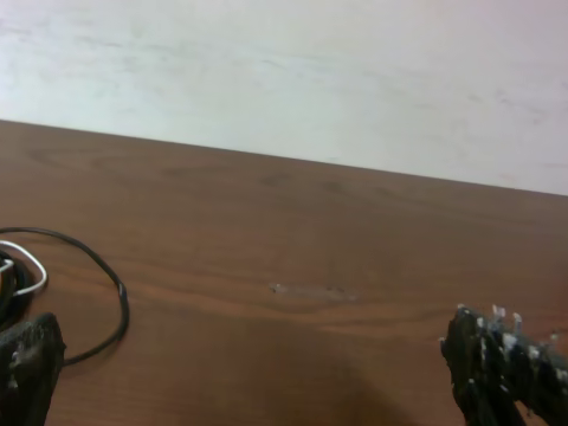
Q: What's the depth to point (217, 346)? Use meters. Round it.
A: roughly 0.29 m
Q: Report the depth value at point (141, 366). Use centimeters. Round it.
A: roughly 26 cm
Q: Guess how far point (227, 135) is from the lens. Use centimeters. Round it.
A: roughly 60 cm
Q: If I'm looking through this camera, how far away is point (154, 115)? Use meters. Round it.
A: roughly 0.59 m
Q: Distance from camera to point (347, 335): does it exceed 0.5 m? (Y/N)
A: N
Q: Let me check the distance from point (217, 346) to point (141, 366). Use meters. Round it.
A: roughly 0.06 m
